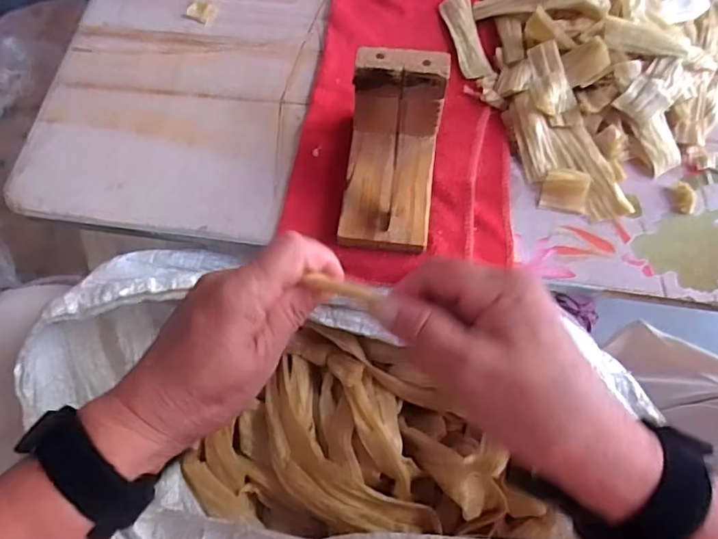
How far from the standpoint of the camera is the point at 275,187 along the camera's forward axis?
1.322ft

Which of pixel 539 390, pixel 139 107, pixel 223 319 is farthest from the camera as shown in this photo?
pixel 139 107

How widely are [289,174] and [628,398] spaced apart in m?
0.277

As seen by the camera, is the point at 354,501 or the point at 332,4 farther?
the point at 332,4

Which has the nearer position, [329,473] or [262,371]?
[262,371]

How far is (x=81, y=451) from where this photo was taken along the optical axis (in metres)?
0.247

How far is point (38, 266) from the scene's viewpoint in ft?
1.950

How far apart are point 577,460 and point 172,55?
0.420 m

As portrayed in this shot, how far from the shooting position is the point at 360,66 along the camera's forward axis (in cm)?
34.1

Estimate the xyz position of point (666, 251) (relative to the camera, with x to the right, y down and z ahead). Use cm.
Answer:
(21.4, -1.3, 38.0)

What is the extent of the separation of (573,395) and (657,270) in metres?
0.205

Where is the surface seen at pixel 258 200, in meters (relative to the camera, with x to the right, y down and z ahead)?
(-0.074, -0.051, 0.401)

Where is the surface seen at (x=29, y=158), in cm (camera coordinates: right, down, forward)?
(-25.1, -8.5, 41.6)

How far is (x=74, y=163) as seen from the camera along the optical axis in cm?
41.0

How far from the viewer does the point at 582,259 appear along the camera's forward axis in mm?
378

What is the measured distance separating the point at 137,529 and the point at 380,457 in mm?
162

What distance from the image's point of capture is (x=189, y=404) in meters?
0.264

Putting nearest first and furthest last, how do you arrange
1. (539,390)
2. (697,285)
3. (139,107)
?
(539,390)
(697,285)
(139,107)

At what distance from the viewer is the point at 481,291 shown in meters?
0.239

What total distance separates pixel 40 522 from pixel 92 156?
26.9cm

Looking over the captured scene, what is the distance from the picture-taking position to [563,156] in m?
0.402

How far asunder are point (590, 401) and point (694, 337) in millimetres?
756

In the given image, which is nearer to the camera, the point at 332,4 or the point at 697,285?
the point at 697,285
